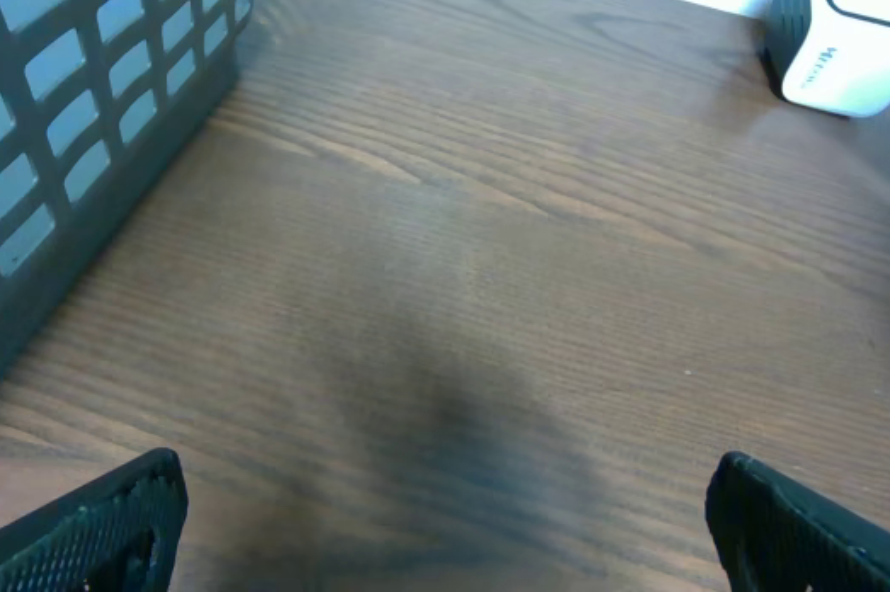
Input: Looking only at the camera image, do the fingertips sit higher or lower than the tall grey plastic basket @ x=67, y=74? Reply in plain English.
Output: In the camera image, the fingertips appear lower than the tall grey plastic basket @ x=67, y=74.
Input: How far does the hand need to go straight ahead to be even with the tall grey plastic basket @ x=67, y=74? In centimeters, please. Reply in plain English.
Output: Approx. 11.3 centimetres.
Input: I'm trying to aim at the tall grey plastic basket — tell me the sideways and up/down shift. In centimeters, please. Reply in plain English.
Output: You'd go 11.7 centimetres left and 5.7 centimetres up.
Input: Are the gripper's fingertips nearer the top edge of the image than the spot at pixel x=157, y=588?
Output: Yes.
